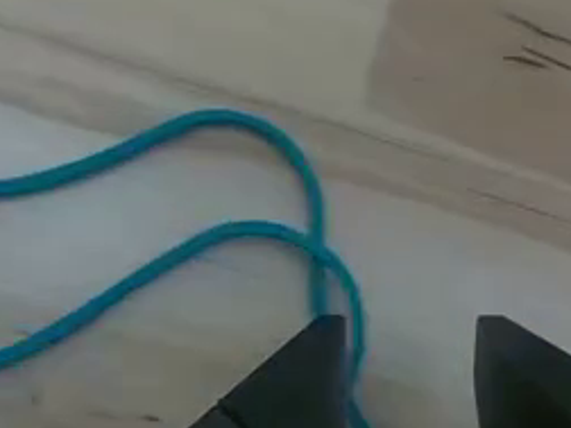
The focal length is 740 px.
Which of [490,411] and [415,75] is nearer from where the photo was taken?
[490,411]

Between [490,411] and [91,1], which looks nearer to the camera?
[490,411]

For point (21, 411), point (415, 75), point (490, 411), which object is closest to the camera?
point (490, 411)

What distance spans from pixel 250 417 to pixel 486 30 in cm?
9.8

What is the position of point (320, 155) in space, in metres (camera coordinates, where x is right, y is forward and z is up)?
(0.007, 0.131, 0.010)

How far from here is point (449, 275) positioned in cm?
12.9

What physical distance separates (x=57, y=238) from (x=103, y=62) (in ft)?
0.10

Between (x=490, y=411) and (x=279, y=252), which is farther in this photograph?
(x=279, y=252)

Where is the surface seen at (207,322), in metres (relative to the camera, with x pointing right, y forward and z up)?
(-0.012, 0.122, -0.018)

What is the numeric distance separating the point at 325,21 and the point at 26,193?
0.199 feet

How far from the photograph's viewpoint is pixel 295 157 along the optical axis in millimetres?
128

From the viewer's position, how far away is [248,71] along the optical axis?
0.13 meters

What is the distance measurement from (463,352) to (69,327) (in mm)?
65

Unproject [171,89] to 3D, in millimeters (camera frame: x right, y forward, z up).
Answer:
(-19, 130, 22)

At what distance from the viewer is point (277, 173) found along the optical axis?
0.423 feet

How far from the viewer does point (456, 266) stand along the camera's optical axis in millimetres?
130

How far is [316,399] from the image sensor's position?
3.01 inches

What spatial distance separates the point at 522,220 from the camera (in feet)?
0.44

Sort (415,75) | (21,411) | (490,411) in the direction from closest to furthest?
(490,411), (21,411), (415,75)

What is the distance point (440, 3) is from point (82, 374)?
9.3 centimetres

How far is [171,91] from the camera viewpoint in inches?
5.10

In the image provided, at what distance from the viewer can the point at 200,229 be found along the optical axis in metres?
0.12

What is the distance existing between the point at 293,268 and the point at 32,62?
5.6 centimetres
